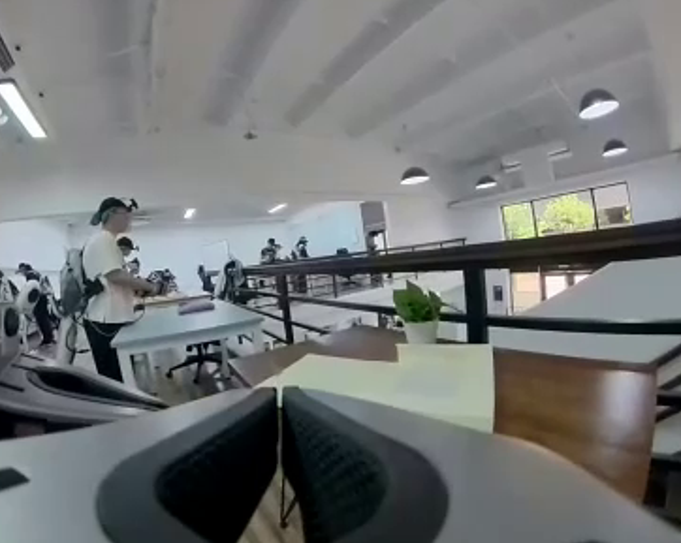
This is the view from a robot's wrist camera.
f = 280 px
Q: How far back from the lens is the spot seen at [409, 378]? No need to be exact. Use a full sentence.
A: The camera sees the spot seen at [409, 378] at a depth of 2 feet.
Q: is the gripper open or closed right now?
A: It looks closed or nearly closed, with only a thin gap between the two dark fingers.
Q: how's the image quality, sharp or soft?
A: Soft and a bit blurry
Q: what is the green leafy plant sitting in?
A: The plant is in a small white pot.
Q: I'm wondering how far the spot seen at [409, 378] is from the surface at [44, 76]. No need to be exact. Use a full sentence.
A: A straight line from the surface at [44, 76] to the spot seen at [409, 378] would be 14 feet long.
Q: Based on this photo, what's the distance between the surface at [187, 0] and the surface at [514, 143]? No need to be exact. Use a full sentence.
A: The surface at [187, 0] and the surface at [514, 143] are 20 feet apart.
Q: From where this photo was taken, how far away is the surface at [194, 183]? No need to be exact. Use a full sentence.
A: The camera sees the surface at [194, 183] at a depth of 13 feet.
